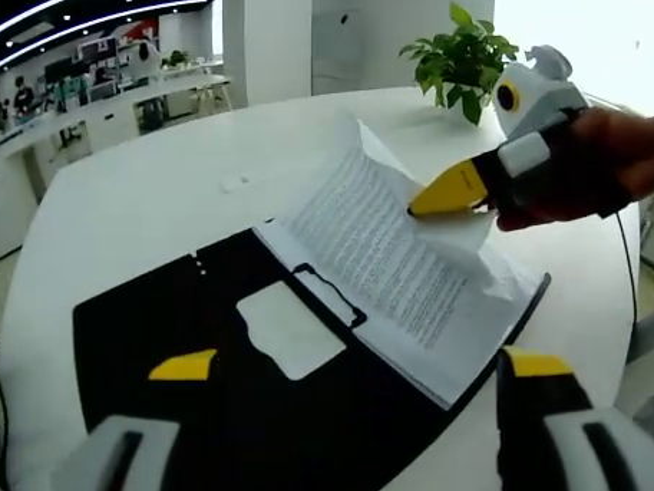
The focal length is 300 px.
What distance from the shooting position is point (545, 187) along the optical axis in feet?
0.528

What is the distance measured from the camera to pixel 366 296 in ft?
0.920

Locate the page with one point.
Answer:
[372,204]

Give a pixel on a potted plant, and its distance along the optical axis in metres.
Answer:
(459, 55), 0.680 metres

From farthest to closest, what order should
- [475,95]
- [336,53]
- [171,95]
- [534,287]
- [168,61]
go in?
[168,61] > [171,95] > [336,53] > [475,95] > [534,287]

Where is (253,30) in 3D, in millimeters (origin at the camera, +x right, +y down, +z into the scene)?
(-718, -1863, 2130)

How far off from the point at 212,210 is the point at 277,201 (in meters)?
0.100

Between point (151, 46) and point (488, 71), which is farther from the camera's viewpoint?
point (151, 46)

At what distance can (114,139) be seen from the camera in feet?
5.549

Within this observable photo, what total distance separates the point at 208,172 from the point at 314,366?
44.3cm

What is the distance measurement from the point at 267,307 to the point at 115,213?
369 millimetres

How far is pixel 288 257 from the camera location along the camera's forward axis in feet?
1.088

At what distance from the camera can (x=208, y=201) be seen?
454 millimetres

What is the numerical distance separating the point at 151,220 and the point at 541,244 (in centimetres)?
57.5

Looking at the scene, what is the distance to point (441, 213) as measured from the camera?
0.179 m

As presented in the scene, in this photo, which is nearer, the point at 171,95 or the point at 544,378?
the point at 544,378

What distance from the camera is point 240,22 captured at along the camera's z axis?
2.090m

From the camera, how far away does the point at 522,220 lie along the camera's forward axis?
0.603 ft

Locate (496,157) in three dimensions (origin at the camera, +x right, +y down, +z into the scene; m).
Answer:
(0.106, -0.054, 0.161)
